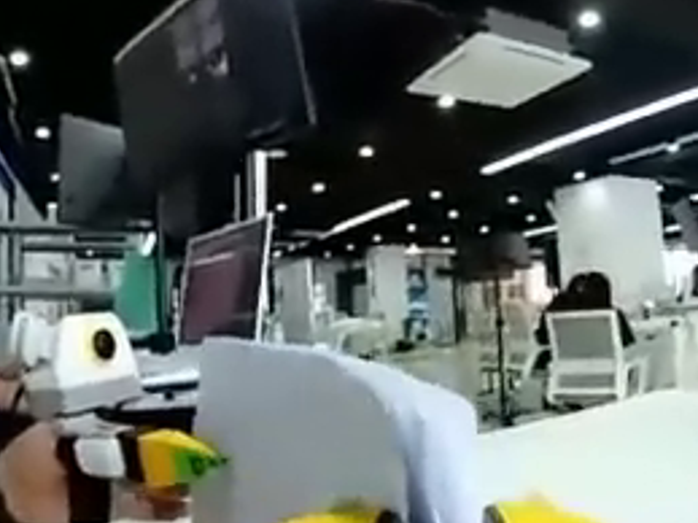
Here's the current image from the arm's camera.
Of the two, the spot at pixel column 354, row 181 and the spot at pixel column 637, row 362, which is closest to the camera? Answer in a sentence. The spot at pixel column 637, row 362 is in front.
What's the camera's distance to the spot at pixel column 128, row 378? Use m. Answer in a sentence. Its depth is about 0.36 meters.
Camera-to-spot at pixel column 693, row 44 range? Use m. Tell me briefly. Close to 3.32 meters.
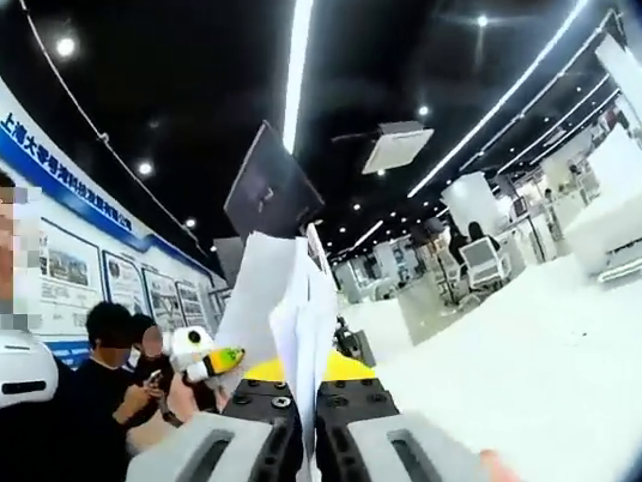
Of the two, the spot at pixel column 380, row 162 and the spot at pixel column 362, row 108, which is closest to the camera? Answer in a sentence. The spot at pixel column 362, row 108 is in front.
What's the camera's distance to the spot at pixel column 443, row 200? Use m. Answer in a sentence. Its depth is about 5.70 meters.
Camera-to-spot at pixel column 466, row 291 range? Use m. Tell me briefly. Close to 3.62 meters.
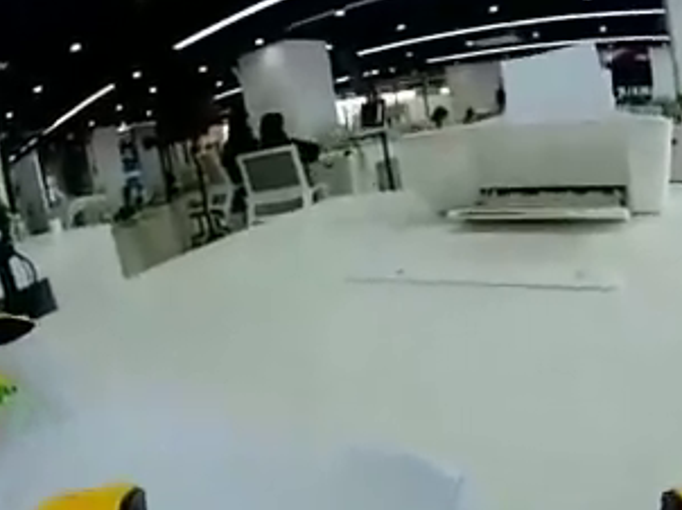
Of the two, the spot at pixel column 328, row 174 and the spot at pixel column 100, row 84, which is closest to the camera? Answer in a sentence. The spot at pixel column 328, row 174 is in front.
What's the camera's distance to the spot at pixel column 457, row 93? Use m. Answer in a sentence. Its depth is about 5.46 meters.
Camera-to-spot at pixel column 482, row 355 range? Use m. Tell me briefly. Close to 0.32 meters.
